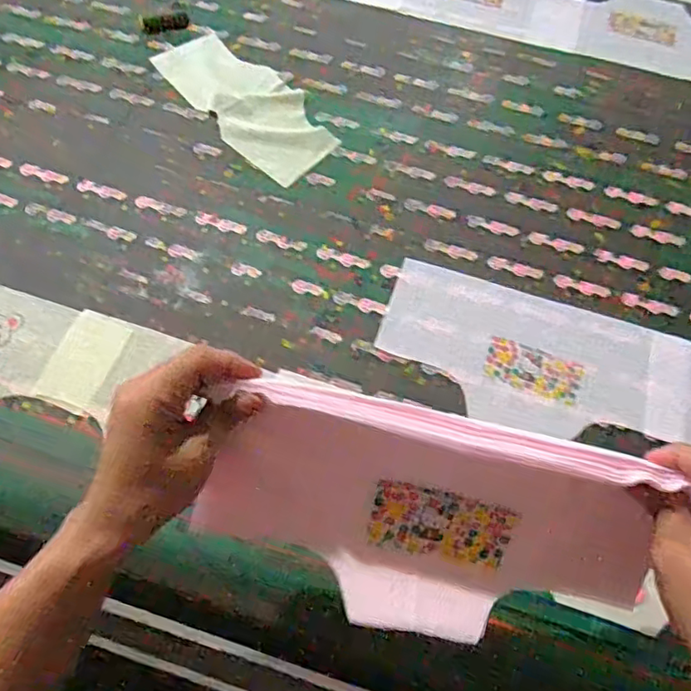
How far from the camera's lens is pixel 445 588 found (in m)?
0.40

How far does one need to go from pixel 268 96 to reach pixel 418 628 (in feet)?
2.16

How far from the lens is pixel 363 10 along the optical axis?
0.85 metres

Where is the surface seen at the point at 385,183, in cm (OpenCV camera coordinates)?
(4.9, -19.6, 69.8)

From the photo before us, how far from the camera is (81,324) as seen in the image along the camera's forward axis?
0.61 meters

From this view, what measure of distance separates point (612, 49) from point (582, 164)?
0.23m

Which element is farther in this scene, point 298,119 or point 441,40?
point 441,40

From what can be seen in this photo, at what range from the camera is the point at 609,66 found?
79.4 cm

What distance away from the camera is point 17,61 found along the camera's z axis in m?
0.79

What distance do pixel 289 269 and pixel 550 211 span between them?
32.0cm

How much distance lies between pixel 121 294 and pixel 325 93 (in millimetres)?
377

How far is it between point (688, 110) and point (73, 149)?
800 mm

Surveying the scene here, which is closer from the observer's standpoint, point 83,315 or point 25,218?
point 83,315

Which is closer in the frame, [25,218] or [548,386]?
[548,386]

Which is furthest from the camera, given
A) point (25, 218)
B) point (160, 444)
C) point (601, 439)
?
point (25, 218)

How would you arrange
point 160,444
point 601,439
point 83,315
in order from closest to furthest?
point 160,444 < point 601,439 < point 83,315

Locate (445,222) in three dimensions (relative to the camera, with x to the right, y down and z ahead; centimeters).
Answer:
(11.8, -14.4, 67.4)

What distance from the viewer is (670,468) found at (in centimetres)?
34.6

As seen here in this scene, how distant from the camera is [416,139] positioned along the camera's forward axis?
28.85 inches

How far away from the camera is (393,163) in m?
0.71

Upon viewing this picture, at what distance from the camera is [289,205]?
0.69 meters

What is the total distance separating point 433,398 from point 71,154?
21.09 inches

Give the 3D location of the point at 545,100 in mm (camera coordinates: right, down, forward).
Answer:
(267, -327, 765)
